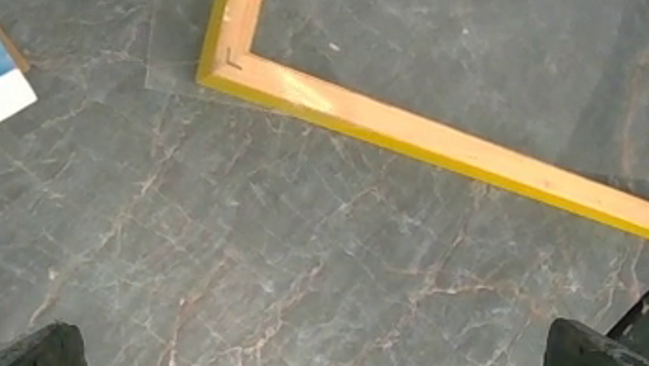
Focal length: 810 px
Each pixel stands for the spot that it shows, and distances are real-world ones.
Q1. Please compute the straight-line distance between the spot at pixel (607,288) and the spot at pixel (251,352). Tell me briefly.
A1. Estimated: 22.3 centimetres.

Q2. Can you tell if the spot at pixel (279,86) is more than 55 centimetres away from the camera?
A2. no

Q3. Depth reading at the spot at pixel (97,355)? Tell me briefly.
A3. The depth is 33.3 centimetres.

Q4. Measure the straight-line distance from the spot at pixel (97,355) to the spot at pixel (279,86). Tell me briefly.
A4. About 14.0 centimetres, straight-line.

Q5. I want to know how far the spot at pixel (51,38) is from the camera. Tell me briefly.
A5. Depth: 33.4 centimetres.

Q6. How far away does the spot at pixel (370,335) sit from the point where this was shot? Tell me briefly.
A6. Depth: 39.3 centimetres.

